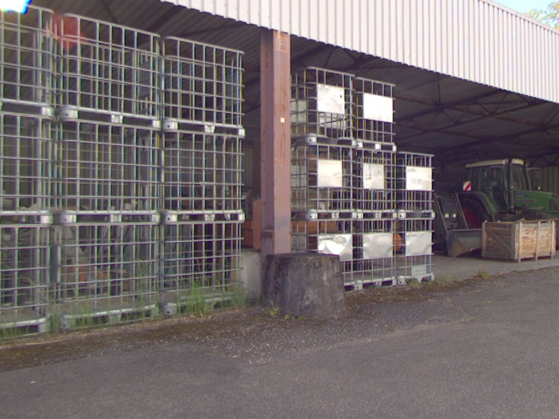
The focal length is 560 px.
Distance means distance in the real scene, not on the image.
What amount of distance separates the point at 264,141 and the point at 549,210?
11.9 metres

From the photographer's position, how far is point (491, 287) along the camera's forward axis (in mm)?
9535

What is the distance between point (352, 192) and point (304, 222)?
1.77m

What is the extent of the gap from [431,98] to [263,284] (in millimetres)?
13537

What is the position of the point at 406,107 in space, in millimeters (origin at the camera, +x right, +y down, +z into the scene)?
(4759, -3642, 20573)

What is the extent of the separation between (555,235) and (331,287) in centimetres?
986

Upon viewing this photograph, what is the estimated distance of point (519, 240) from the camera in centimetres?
1359

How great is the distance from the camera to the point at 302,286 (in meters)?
7.27

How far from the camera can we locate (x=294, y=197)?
898cm

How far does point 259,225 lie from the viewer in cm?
850

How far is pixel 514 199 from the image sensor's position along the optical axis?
1743cm

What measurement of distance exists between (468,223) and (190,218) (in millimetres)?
10419

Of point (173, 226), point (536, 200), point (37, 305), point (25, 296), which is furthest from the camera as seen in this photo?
point (536, 200)

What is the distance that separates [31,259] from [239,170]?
2840 millimetres

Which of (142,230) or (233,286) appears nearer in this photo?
(233,286)

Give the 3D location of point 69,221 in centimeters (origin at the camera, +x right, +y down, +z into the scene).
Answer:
(-269, 15, 751)

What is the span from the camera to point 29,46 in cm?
622

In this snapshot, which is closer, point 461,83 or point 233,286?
point 233,286

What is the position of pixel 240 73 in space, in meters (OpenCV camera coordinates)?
(-0.53, -1.86, 8.00)

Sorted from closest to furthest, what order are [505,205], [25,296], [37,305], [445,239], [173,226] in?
[25,296] < [37,305] < [173,226] < [445,239] < [505,205]

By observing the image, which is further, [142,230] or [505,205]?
[505,205]

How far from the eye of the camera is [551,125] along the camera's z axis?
23.9m

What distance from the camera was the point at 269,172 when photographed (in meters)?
8.53
